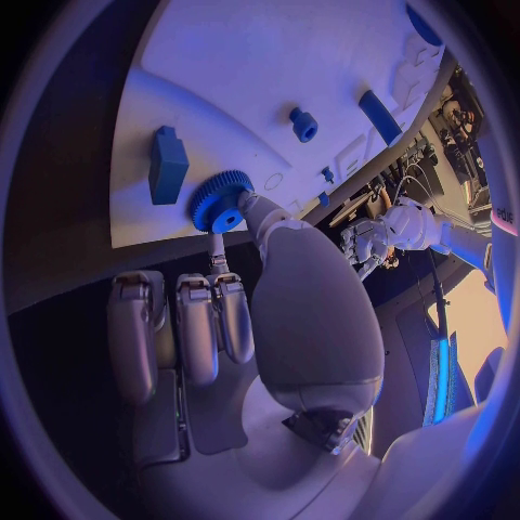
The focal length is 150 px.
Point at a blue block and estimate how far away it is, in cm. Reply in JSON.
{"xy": [167, 165], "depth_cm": 4.6}
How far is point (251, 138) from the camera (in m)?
0.086
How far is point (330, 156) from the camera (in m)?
0.159
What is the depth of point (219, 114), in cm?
6.1
